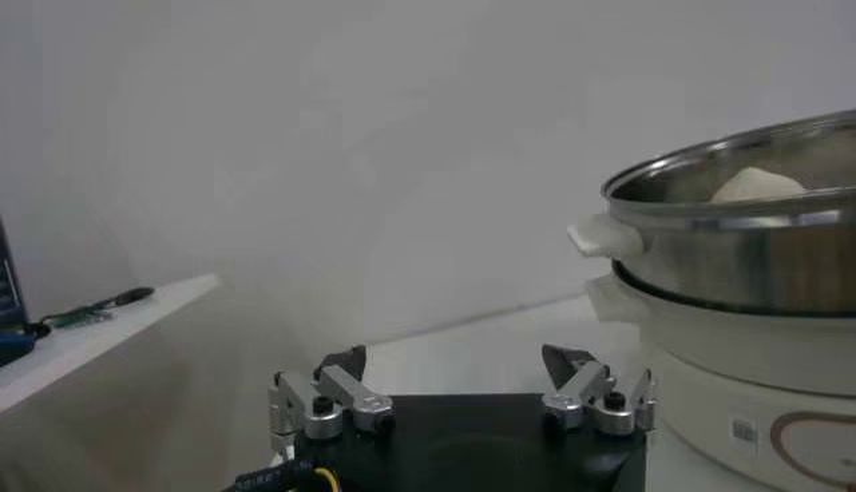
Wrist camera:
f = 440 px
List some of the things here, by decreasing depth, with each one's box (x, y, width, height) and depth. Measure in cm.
stainless steel steamer pot: [568, 110, 288, 207], 30.1 cm
white electric cooker: [568, 111, 288, 381], 26.3 cm

